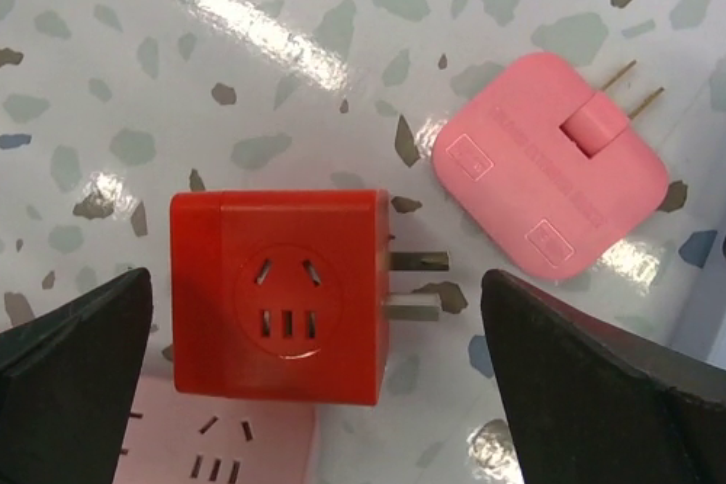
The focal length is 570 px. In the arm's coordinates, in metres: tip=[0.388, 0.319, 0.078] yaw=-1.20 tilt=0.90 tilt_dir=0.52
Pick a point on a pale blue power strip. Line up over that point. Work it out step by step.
Pale blue power strip: pixel (723, 330)
Where the gripper would land: (318, 282)
Gap right in the picture ≈ 0.114 m
Gap up in the picture ≈ -0.015 m
Picture right, in the arm's axes = (cos(yaw), sin(yaw)) = (cos(-1.20), sin(-1.20)) = (0.362, -0.932)
Picture up, in the arm's axes = (-sin(yaw), cos(yaw)) = (0.932, 0.362)
Move = gap right × picture right + gap up × picture up = 0.114 × (0.362, -0.932) + (-0.015) × (0.932, 0.362) = (0.027, -0.112) m
New position = tip + move = (0.388, 0.319) + (0.027, -0.112) = (0.415, 0.207) m
Length of the move = √(0.027² + (-0.112)²) = 0.115 m
Already lined up (within 0.02 m)? 0.115 ≥ 0.02, so no
